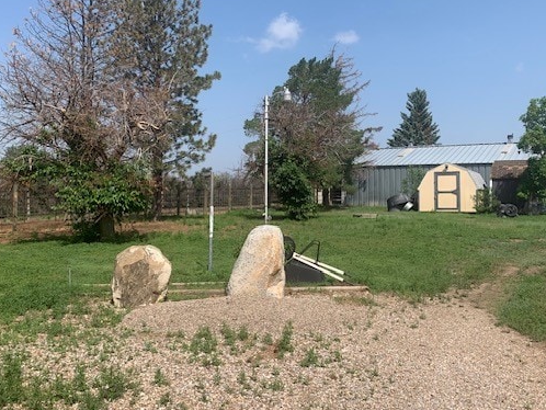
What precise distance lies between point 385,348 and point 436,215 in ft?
79.5

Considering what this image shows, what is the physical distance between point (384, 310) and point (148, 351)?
12.1ft

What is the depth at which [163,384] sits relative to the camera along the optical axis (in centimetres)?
472

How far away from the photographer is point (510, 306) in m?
8.40

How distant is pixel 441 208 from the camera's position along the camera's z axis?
32750 millimetres

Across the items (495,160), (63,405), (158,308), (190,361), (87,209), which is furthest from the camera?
(495,160)

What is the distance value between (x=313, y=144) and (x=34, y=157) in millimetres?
13200

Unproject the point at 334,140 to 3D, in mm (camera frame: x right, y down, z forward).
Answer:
(3849, -3984, 33687)

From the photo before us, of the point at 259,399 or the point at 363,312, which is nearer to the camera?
the point at 259,399

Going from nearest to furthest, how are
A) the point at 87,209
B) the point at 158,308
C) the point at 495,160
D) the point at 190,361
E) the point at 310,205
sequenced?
the point at 190,361 → the point at 158,308 → the point at 87,209 → the point at 310,205 → the point at 495,160

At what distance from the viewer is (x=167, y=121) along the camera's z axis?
18.1 meters

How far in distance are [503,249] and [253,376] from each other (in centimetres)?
1206

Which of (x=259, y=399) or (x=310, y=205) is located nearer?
(x=259, y=399)

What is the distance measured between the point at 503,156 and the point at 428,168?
5.20 metres

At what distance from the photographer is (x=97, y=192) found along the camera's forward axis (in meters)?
15.3

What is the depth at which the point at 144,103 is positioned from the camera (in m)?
17.2

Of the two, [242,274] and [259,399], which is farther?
[242,274]

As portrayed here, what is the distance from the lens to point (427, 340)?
6535 millimetres

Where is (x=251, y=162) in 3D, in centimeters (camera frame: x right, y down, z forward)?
(-121, -240, 3101)

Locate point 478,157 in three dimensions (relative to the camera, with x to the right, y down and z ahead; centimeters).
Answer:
(1446, -335, 3786)

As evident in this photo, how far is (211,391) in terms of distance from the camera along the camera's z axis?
4627mm

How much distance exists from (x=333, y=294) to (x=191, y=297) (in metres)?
2.26

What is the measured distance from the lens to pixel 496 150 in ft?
126
